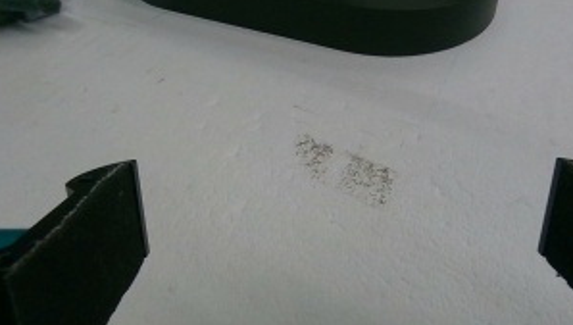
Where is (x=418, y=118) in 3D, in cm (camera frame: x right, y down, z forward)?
(6.6, -2.2, 20.8)

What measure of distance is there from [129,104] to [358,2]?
0.560 feet

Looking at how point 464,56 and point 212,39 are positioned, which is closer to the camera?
point 464,56

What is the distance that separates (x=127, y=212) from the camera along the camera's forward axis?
85 millimetres

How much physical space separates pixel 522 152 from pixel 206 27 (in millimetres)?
207

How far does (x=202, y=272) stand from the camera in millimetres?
157

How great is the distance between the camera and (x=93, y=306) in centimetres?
7.2

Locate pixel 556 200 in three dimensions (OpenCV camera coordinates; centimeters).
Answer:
(5.8, 0.8, 8.7)

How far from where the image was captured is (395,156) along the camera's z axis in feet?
0.626

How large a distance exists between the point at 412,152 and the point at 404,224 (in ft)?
0.134

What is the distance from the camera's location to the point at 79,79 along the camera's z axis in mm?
249

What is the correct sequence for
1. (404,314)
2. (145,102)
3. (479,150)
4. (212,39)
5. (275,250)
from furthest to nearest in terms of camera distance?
(212,39) > (145,102) > (479,150) > (275,250) > (404,314)

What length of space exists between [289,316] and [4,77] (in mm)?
231

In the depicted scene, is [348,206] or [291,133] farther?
[291,133]

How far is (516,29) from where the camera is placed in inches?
10.20

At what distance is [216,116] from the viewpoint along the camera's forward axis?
0.218 m

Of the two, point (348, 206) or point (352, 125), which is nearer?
point (348, 206)

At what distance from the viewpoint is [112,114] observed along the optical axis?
22.4 centimetres

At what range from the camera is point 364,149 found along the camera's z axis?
19.5 cm

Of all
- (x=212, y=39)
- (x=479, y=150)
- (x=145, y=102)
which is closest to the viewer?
(x=479, y=150)

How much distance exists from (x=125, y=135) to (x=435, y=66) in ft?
0.570

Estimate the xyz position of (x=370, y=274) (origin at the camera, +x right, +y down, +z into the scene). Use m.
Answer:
(0.031, 0.041, 0.152)

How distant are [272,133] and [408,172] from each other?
68 millimetres
